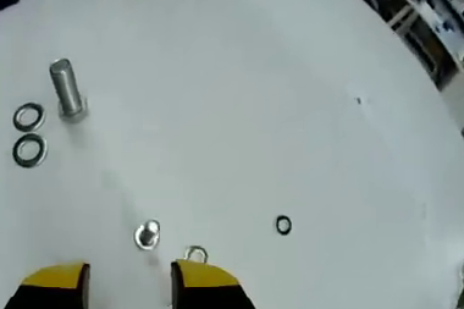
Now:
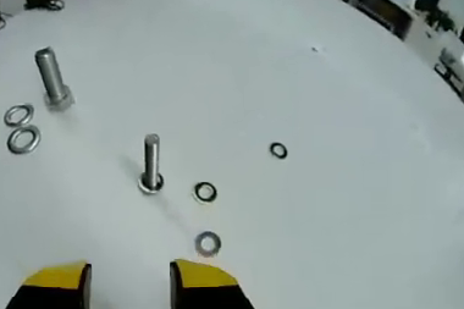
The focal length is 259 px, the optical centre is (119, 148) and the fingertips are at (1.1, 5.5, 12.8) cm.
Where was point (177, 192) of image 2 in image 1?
[168, 254]
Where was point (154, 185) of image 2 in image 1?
[150, 230]
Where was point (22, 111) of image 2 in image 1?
[33, 113]
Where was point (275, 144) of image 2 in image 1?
[281, 218]
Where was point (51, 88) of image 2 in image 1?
[66, 102]
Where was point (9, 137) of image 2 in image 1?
[15, 144]
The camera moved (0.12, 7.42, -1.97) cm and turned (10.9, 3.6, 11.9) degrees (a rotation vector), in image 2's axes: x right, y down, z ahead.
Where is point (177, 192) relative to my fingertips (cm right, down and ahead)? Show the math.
Same point in image 1: (168, 254)
Lens distortion: small
With the camera's turn undone = (168, 254) rotated by (-10.9, -3.6, -11.9) degrees = (183, 302)
Disparity in y = 302 - 192 = 110 px
Pixels from centre = 302 - 148 = 154 px
Depth = (focal length * move down - pixels from centre * move ahead) / disparity = (259 * 7.42 - 154 * (-1.97)) / 110 = (1921.78 - (-303.38)) / 110 = 2225.16 / 110 = 20.2 cm
Right of the camera = (x - centre x) * depth / focal length = (177 - 119) * 20.2 / 259 = 4.5 cm
Down from the camera = (y - centre y) * depth / focal length = (192 - 148) * 20.2 / 259 = 3.4 cm
Offset = (right, down, depth) - fingertips = (4.5, 3.4, 20.2) - (1.1, 5.5, 12.8) = (3.4, -2.1, 7.4) cm
Would the fingertips close on that exact spot? no
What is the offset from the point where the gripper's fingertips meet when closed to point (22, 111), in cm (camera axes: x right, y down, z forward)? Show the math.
Same point in image 1: (33, 113)
Lens distortion: small
With the camera's turn undone = (33, 113) rotated by (-10.9, -3.6, -11.9) degrees = (14, 183)
Disparity in y = 183 - 111 = 72 px
Pixels from centre = 183 - 148 = 35 px
Depth = (focal length * move down - pixels from centre * move ahead) / disparity = (259 * 7.42 - 35 * (-1.97)) / 72 = (1921.78 - (-68.95)) / 72 = 1990.73 / 72 = 27.6 cm
Right of the camera ≈ -11.0 cm
Down from the camera ≈ -4.2 cm
Offset = (right, down, depth) - fingertips = (-11.0, -4.2, 27.6) - (1.1, 5.5, 12.8) = (-12.1, -9.7, 14.8) cm
Would the fingertips close on that exact spot? no
